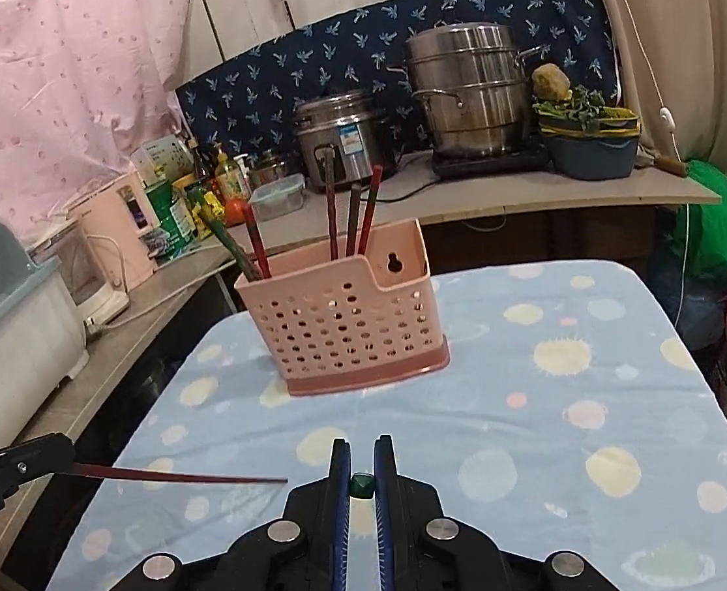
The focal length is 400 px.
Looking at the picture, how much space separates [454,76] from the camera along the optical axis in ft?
2.599

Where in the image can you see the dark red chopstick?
(184, 474)

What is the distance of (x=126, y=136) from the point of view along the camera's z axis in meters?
1.060

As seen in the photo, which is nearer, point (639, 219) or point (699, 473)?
point (699, 473)

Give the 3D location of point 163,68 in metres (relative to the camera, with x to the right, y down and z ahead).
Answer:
(-0.676, -0.814, 1.117)

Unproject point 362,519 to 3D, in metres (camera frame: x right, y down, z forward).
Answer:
(-0.001, 0.176, 0.285)

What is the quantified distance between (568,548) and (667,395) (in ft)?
0.591

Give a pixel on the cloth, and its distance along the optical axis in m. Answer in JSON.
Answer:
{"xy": [491, 423], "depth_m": 0.328}

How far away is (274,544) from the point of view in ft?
0.205

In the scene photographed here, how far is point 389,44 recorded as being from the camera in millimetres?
1071

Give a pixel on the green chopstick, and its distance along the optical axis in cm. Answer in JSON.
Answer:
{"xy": [362, 485], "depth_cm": 11.5}

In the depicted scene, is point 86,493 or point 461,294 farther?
point 86,493

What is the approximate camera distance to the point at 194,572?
57 millimetres

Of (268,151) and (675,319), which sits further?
(268,151)

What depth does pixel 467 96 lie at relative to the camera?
798 mm

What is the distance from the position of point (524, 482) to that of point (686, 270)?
0.874m

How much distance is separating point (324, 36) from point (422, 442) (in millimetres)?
1224

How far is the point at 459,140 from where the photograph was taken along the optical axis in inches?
34.65

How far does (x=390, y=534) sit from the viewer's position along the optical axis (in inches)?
2.67

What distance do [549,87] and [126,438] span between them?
126.8 centimetres
